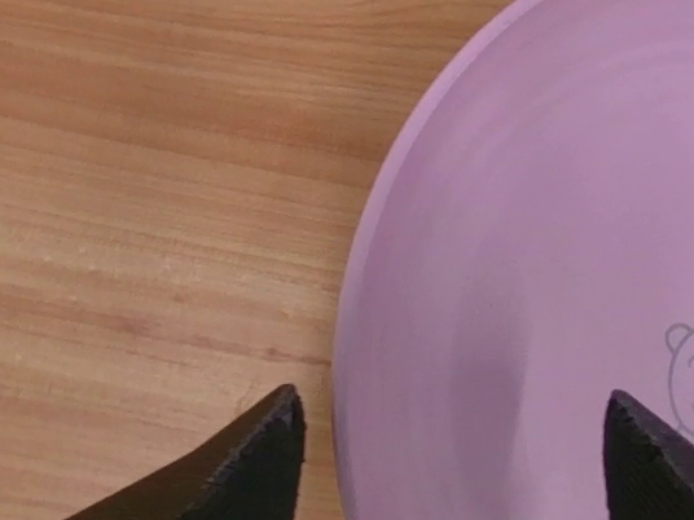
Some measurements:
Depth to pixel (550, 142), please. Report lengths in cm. approximately 18.9 cm
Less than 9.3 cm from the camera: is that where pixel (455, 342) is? no
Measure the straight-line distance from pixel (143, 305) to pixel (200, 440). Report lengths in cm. approximately 3.9 cm
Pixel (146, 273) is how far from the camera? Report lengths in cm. approximately 23.2 cm
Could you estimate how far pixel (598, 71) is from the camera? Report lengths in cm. approximately 18.9 cm
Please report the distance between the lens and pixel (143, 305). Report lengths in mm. approximately 231 mm
